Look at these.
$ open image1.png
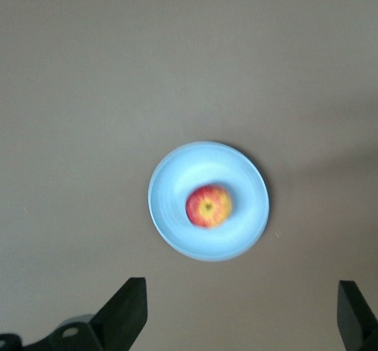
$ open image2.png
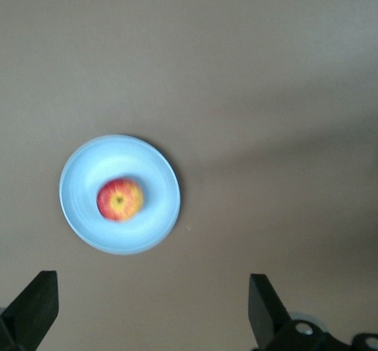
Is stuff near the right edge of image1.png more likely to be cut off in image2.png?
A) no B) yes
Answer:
A)
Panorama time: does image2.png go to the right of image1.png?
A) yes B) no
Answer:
A)
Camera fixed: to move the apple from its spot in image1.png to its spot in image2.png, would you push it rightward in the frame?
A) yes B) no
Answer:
B)
